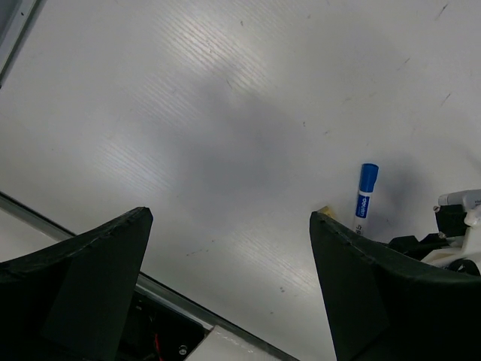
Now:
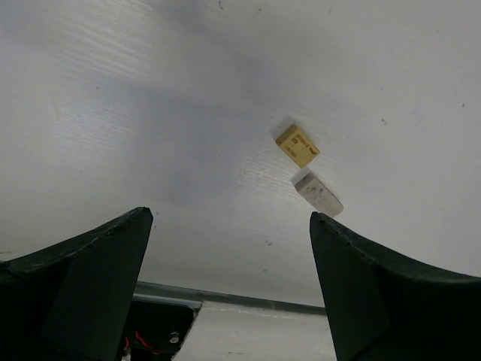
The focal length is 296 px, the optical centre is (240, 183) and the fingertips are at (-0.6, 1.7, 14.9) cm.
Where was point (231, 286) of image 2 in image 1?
[240, 318]
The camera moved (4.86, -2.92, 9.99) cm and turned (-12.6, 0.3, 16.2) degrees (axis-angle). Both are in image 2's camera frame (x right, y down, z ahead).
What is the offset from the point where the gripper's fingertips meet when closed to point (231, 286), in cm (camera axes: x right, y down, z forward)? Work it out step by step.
Match in image 1: (240, 318)
Lens distortion: small
Corrected for the turn = (240, 318) rotated by (12.6, -0.3, -16.2) degrees = (265, 242)
Shift in y = 242 − 286 = -44 px
Pixels from centre = 242 − 183 = 59 px
Depth = (focal length × move down − pixels from centre × move ahead) / shift = (296 × (-2.92) − 59 × 9.99) / (-44) = (-864.32 − 589.41) / (-44) = -1453.73 / (-44) = 33.0 cm
Right of the camera = (x − centre x) × depth / focal length = (231 − 240) × 33.0 / 296 = -1.0 cm
Down from the camera = (y − centre y) × depth / focal length = (286 − 183) × 33.0 / 296 = 11.5 cm
Offset = (right, down, depth) − fingertips = (-1.0, 11.5, 33.0) − (-0.6, 1.7, 14.9) = (-0.4, 9.8, 18.1) cm
Would the fingertips close on that exact spot? no
